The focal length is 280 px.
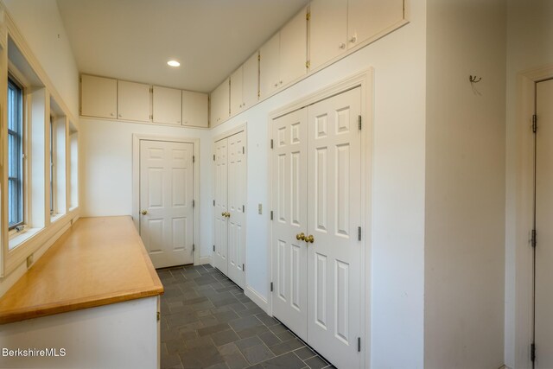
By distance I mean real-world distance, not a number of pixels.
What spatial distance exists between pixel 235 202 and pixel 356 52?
8.11 feet

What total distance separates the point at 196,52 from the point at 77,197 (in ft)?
7.68

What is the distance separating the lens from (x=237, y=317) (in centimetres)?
291

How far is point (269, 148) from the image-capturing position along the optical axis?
2.90 meters

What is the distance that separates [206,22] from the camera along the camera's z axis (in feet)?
8.59

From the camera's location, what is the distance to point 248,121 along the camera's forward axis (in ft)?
11.1

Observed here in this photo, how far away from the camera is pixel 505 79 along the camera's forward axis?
1978 mm

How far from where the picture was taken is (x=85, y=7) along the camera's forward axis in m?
2.40

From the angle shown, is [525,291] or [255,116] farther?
[255,116]

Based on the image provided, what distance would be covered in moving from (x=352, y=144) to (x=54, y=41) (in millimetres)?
2466

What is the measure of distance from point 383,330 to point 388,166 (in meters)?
1.00

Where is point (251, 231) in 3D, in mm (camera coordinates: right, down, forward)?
(-290, 549, 3322)

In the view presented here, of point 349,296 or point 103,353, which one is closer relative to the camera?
point 103,353

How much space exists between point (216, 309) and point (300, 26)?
9.62 ft

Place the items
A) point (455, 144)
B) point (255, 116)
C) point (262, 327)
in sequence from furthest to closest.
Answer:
1. point (255, 116)
2. point (262, 327)
3. point (455, 144)

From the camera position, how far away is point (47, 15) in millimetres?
2004

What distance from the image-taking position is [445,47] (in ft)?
5.19

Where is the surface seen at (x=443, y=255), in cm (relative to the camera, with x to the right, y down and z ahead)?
(95, 40, 160)

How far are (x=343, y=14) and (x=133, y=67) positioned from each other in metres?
2.91

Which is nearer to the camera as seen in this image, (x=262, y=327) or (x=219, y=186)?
(x=262, y=327)

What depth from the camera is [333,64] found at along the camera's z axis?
207cm

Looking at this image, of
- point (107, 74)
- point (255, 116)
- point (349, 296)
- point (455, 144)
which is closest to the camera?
point (455, 144)

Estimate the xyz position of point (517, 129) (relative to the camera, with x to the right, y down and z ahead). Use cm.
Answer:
(166, -38, 195)
